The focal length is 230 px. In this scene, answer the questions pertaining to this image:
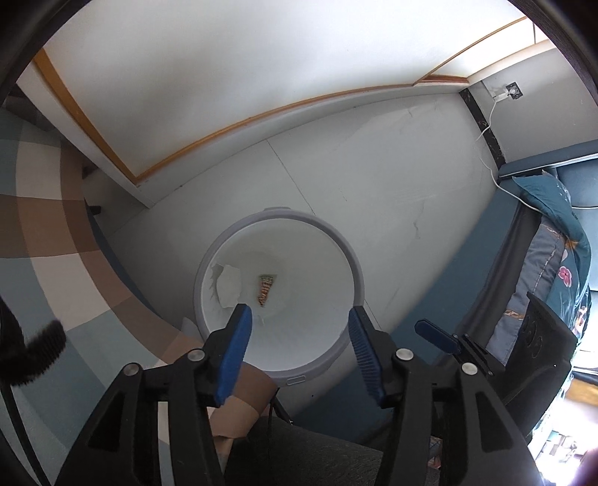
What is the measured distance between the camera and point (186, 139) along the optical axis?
0.29 m

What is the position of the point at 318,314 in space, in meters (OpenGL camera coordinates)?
(0.031, -0.088, -0.333)

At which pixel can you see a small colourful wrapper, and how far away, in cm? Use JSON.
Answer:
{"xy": [265, 289], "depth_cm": 44.7}

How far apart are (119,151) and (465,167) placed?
1118 millimetres

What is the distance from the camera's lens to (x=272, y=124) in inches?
16.06

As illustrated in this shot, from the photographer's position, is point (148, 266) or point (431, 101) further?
point (431, 101)

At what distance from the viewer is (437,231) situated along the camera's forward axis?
0.65m

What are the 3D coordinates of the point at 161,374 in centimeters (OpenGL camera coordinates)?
(-5.2, -4.6, -6.8)

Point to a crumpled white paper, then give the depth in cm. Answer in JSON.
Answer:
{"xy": [229, 285], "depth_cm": 41.4}

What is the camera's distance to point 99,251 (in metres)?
0.17

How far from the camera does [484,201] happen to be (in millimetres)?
793

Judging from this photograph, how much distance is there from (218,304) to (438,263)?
65.3cm

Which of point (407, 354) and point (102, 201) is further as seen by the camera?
point (102, 201)

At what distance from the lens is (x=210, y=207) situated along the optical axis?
1.473 feet

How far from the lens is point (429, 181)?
2.138 feet

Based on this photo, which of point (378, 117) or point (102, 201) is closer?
point (102, 201)

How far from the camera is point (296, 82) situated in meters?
0.30

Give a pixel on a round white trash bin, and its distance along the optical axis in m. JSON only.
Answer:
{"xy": [348, 258], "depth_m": 0.279}

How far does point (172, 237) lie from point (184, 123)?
9.87 inches

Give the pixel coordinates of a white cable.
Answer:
(489, 124)

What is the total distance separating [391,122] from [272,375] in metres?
0.76
